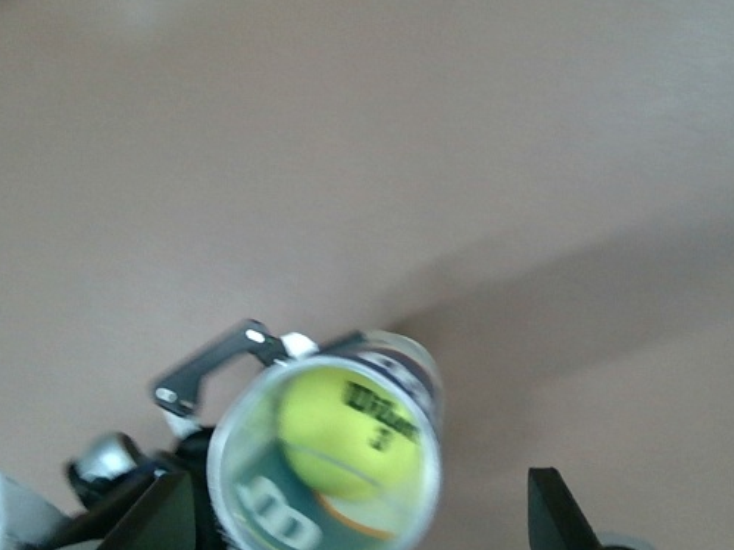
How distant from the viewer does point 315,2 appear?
1.291 ft

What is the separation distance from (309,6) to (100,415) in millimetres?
352

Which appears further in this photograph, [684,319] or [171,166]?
[171,166]

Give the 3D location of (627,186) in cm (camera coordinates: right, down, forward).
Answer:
(16.5, -5.7, 35.1)

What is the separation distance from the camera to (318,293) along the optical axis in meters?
0.411

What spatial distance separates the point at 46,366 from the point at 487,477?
0.359 metres

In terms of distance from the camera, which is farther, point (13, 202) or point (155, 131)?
point (13, 202)

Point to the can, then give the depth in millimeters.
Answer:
(315, 484), 221 millimeters

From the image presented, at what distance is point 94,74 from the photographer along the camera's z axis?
1.431ft

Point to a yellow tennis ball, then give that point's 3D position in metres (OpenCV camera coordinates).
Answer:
(349,431), at (-0.006, 0.059, 0.215)

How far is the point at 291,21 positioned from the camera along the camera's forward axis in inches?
15.70

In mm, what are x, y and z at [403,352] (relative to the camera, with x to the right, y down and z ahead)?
(18, 37, 274)

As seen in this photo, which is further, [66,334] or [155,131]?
[66,334]

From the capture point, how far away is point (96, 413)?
46.6 centimetres

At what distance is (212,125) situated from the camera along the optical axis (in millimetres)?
417

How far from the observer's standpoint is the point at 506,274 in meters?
0.377

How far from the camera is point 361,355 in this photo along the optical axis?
0.719 ft

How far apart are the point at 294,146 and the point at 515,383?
0.739 feet

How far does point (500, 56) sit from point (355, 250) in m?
0.162
